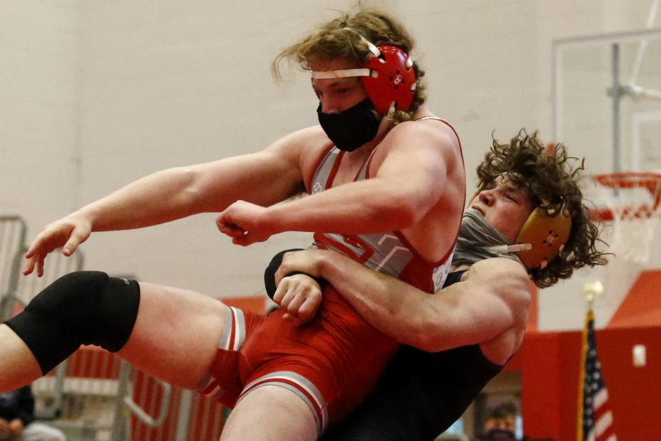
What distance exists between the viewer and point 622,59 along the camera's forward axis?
42.4 ft

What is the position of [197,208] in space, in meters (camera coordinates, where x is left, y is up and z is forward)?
(0.36, 0.03, 4.50)

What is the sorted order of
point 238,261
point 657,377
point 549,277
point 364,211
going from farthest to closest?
point 238,261 > point 657,377 > point 549,277 > point 364,211

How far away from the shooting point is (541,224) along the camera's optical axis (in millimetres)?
4957

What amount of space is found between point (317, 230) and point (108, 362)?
1025cm

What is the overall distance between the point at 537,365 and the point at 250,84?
5.35 metres

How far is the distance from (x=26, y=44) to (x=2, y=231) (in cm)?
281

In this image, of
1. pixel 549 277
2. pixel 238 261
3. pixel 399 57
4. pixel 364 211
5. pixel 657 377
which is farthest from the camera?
pixel 238 261

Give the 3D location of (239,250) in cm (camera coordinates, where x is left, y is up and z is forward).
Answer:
(85, -28, 1537)

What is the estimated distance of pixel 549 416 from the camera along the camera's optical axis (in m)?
11.7

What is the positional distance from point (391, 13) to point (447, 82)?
32.6 ft

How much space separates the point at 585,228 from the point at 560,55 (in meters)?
7.89

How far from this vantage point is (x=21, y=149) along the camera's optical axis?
1647 cm

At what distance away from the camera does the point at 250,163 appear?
4.60 metres

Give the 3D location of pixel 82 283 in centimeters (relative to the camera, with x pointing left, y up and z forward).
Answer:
(56, -14, 371)

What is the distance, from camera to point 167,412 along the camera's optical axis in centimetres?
1269

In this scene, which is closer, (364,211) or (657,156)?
(364,211)

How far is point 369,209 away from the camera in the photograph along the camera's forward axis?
11.3ft

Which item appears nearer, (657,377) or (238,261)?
(657,377)

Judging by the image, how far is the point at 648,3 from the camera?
13633mm

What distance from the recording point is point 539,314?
13328 mm

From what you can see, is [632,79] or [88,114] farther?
[88,114]

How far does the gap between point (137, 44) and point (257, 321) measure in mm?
13193
